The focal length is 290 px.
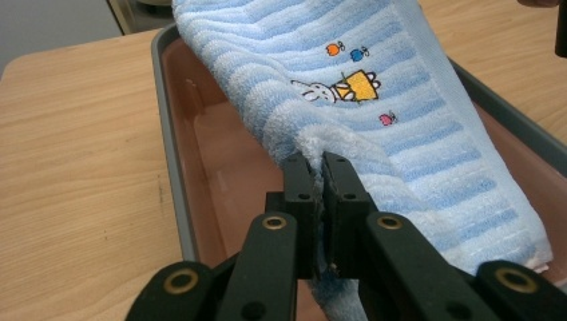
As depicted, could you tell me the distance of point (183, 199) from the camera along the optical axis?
0.138 metres

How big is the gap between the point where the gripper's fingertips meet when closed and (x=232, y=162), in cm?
15.2

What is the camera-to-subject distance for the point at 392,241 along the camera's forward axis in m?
0.064

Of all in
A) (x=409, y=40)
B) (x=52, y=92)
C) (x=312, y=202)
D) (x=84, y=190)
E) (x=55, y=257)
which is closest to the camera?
(x=312, y=202)

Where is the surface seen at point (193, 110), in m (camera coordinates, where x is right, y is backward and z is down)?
(-0.088, -0.281, -0.049)

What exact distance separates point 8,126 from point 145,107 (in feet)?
0.436

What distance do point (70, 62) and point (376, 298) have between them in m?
0.438

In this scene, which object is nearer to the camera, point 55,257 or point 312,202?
point 312,202

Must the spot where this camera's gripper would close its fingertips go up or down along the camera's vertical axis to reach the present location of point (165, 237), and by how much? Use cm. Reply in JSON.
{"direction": "down", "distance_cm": 5.0}

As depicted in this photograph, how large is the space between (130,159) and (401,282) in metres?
0.264

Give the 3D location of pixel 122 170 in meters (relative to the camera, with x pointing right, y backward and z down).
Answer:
(-0.142, -0.255, 0.009)

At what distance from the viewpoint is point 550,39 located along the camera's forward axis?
38.4cm

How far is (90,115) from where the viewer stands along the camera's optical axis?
299 mm

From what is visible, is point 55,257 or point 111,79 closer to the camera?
point 55,257

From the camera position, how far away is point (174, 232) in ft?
0.715

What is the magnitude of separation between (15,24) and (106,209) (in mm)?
1260

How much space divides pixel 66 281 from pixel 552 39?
0.592 metres

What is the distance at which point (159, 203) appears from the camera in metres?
0.233

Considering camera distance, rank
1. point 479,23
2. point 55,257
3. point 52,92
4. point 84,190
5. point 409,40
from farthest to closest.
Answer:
point 479,23 → point 52,92 → point 84,190 → point 55,257 → point 409,40

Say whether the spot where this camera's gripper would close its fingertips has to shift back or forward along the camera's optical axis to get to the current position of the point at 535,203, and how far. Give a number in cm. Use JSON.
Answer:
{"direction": "forward", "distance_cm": 4.9}

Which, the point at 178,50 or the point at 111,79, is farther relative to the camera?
the point at 111,79

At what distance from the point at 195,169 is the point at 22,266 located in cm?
14.0

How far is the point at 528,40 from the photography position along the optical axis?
0.382m

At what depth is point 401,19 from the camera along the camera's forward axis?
0.174 metres

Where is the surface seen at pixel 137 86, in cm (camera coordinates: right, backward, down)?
(-16.7, -32.8, -8.5)

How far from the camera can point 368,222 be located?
0.235 feet

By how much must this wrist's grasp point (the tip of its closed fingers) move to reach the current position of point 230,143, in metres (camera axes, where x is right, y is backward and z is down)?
(-0.059, -0.155, -0.023)
